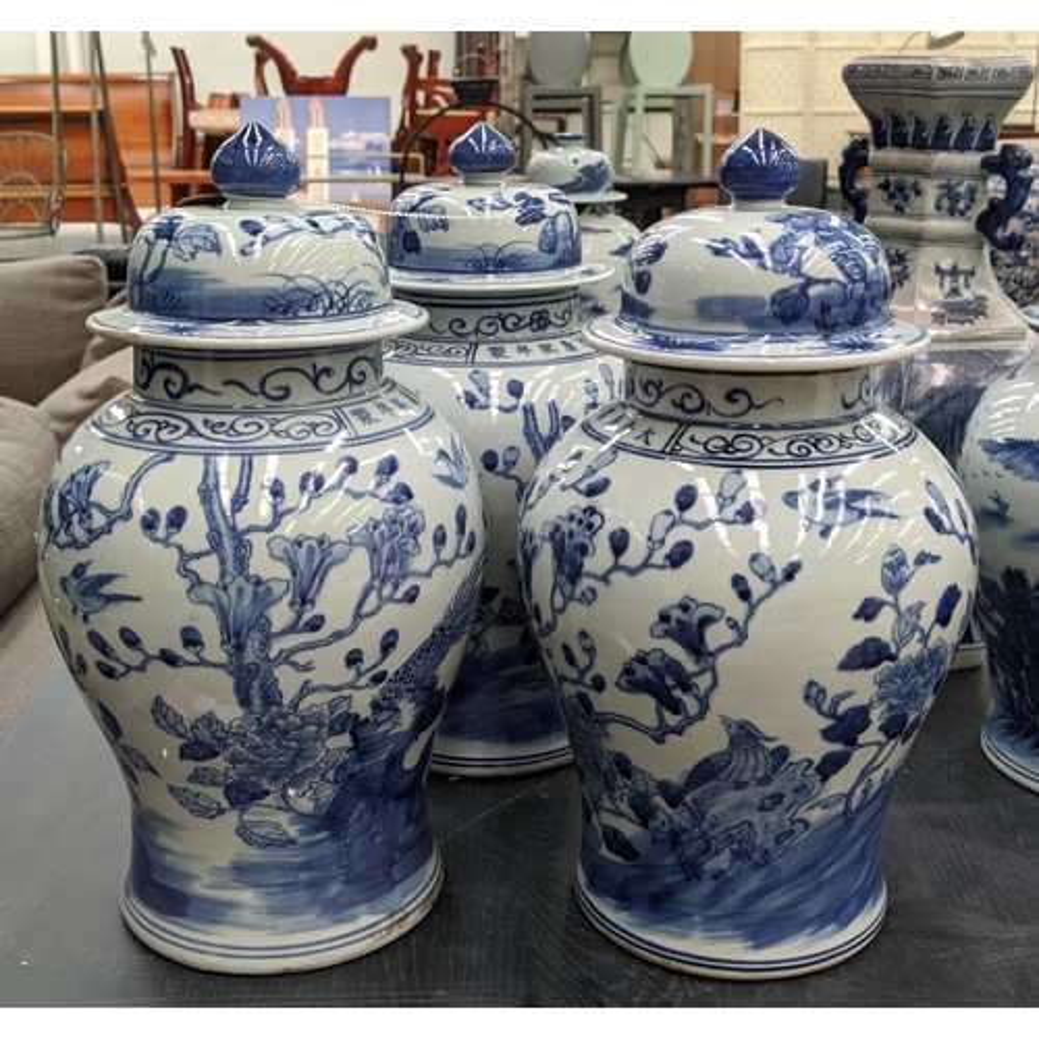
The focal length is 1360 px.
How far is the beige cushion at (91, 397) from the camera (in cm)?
214.1
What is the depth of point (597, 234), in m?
1.82
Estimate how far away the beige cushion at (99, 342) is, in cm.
253.4
